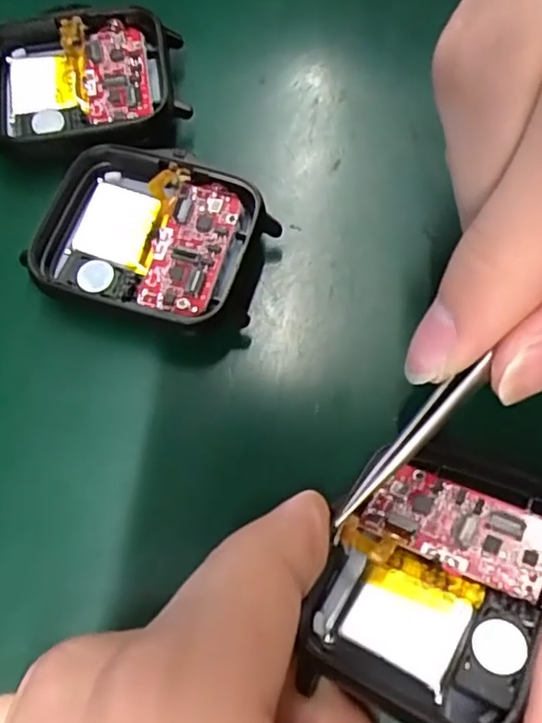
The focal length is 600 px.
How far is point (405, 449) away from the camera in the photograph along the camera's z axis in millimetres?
102

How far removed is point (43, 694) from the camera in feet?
0.234

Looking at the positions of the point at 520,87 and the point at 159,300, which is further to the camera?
the point at 159,300

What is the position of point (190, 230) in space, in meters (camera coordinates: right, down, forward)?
(-0.017, -0.028, 0.128)

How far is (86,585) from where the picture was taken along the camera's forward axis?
0.108 m

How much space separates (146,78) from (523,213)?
0.324 feet

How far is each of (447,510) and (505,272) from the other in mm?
41

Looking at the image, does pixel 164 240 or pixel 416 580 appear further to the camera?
pixel 164 240

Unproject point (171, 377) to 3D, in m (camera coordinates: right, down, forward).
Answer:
(-0.020, 0.003, 0.123)

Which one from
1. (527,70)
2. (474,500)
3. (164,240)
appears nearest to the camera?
(527,70)

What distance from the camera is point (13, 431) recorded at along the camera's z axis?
121 mm

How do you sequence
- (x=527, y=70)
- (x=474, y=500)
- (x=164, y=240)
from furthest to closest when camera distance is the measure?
(x=164, y=240) > (x=474, y=500) > (x=527, y=70)

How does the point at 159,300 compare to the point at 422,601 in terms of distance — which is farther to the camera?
the point at 159,300

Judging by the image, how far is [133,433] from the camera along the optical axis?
0.119 m

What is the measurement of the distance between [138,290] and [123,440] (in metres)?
0.030

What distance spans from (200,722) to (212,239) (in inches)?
3.64

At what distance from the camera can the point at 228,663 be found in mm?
62

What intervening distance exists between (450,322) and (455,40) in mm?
41

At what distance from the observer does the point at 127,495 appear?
114 millimetres

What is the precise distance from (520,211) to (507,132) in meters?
0.012

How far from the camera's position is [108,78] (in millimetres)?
144

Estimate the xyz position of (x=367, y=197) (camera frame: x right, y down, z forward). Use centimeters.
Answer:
(2.2, -3.8, 14.0)

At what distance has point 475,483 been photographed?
106 mm
